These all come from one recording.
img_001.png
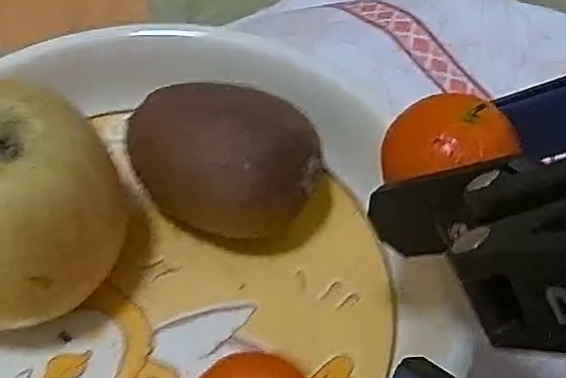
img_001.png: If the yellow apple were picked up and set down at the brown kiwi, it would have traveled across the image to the right.
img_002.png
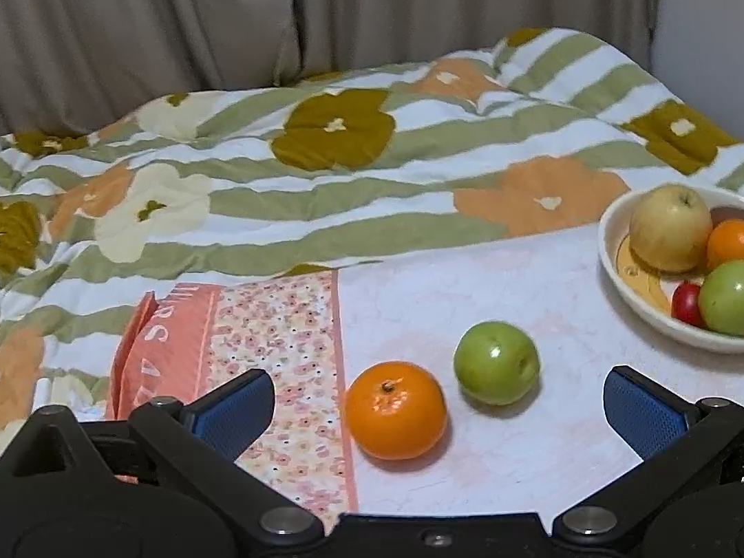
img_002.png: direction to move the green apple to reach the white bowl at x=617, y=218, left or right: right
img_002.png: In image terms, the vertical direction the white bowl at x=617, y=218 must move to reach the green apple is down.
